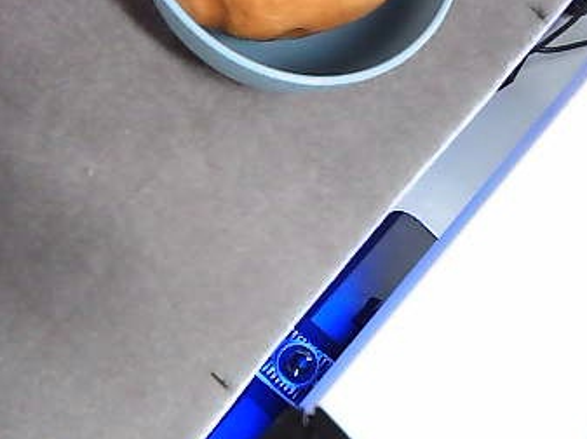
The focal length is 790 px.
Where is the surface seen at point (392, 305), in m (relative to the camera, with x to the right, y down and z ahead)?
(0.041, 0.036, 0.323)

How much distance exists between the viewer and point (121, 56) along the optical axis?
0.310 m

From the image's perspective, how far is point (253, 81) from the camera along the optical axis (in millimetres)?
282

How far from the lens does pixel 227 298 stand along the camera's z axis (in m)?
0.304

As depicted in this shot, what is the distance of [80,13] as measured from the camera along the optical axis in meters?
0.309

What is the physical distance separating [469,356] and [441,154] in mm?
87

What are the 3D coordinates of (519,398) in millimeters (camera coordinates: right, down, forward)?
(95, 75, 326)

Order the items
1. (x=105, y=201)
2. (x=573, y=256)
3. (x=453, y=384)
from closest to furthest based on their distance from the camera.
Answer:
(x=105, y=201), (x=453, y=384), (x=573, y=256)

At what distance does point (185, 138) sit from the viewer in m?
0.311

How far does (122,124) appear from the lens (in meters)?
0.305

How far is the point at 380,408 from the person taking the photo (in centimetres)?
31.0

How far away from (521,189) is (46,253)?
0.653ft

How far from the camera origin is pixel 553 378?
0.331m

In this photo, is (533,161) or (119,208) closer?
(119,208)

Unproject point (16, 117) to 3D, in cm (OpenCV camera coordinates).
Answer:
(-10.1, -3.7, 29.5)

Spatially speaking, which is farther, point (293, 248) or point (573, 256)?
point (573, 256)

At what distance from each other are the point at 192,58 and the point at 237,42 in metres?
0.019

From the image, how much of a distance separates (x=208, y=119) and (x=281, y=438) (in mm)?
215

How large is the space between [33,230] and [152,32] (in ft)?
0.295

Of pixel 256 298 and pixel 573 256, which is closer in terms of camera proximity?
pixel 256 298

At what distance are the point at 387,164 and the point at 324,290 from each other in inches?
2.37

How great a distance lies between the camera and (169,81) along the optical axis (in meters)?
0.314

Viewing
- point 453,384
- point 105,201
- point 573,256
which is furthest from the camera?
point 573,256
